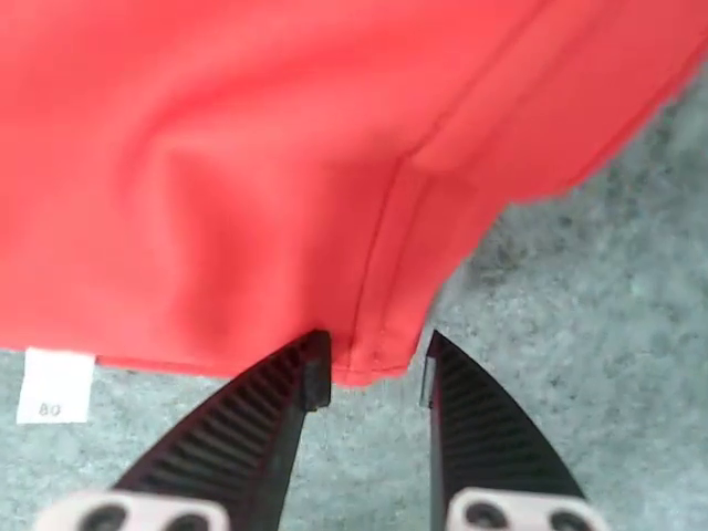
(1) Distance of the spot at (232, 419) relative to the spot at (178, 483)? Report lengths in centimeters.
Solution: 1.8
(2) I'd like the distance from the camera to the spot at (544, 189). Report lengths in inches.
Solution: 4.6
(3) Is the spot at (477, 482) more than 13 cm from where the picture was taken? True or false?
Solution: False.
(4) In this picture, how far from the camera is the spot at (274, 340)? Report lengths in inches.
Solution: 5.8
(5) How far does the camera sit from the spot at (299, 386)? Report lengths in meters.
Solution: 0.115
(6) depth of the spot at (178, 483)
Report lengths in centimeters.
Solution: 8.1
